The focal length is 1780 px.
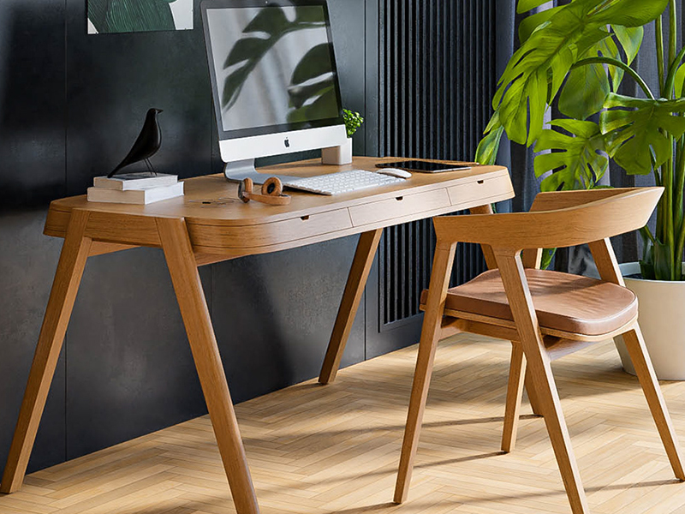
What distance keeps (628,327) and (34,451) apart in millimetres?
1583

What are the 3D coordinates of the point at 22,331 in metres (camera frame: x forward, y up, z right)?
(4.55, -0.19, -0.82)

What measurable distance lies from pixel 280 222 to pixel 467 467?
1007 mm

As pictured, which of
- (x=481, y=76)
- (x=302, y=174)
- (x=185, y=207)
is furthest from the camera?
(x=481, y=76)

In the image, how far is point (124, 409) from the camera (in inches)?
199

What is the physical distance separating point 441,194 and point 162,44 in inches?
35.2

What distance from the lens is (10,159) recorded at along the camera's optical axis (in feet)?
14.5

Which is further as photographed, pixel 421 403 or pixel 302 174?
pixel 302 174

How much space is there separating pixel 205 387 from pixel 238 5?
4.38 feet

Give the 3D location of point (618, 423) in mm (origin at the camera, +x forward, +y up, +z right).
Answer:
(5308, -496, 822)

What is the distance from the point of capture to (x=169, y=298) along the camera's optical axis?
525cm

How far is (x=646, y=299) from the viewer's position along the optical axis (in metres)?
5.99

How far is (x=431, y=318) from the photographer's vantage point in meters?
4.20

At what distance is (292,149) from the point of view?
5133 mm

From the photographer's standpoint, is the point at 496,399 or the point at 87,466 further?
the point at 496,399

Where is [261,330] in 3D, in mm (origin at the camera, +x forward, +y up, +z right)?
(5797, -238, -263)

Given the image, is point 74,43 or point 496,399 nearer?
point 74,43

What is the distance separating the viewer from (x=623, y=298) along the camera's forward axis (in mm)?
4316

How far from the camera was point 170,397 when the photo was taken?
5315mm

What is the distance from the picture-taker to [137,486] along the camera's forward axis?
4521mm

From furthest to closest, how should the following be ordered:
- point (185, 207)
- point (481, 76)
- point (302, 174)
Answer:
point (481, 76) > point (302, 174) > point (185, 207)

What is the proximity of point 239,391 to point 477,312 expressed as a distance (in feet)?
5.49

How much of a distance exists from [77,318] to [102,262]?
19 centimetres
